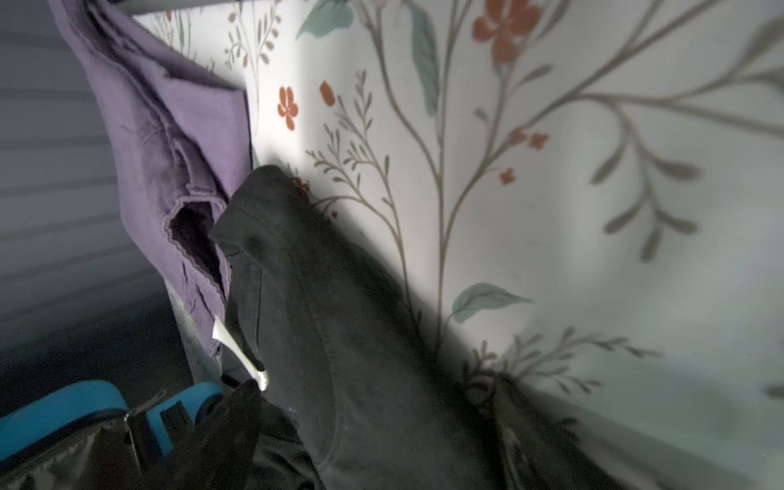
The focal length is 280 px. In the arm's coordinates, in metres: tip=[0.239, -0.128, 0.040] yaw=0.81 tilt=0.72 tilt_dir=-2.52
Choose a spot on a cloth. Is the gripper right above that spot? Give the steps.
Cloth: pixel (175, 116)
Where the gripper would land: (396, 373)
Gap right in the image ≈ -0.165 m
Gap up in the image ≈ 0.088 m
Image right, in the arm's axes = (cos(yaw), sin(yaw)) = (cos(0.81), sin(0.81)) = (0.689, 0.724)
Image up, in the arm's axes = (-sin(yaw), cos(yaw)) = (-0.724, 0.689)
Move = gap right × image right + gap up × image up = -0.165 × (0.689, 0.724) + 0.088 × (-0.724, 0.689) = (-0.177, -0.059) m
New position = tip + move = (0.239, -0.128) + (-0.177, -0.059) = (0.062, -0.187) m
Distance to move = √((-0.177)² + (-0.059)²) = 0.187 m
Lined up (within 0.02 m)? 0.187 ≥ 0.02, so no
